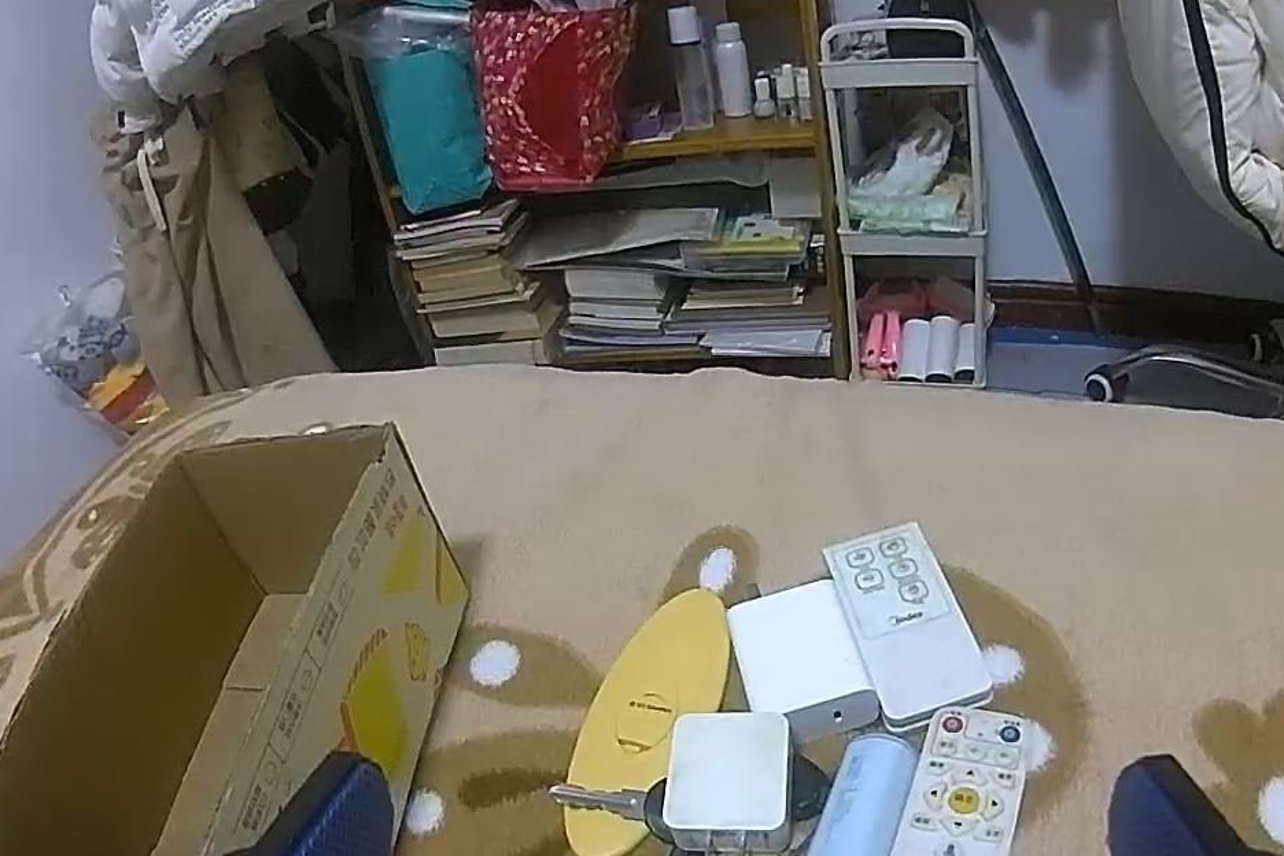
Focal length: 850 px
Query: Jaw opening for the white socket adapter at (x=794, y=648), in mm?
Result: 50 millimeters
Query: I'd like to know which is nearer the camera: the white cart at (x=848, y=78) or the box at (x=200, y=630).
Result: the box
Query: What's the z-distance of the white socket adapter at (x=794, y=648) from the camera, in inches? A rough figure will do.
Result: 14 inches
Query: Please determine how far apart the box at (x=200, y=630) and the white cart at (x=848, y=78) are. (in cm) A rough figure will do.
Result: 92 centimeters
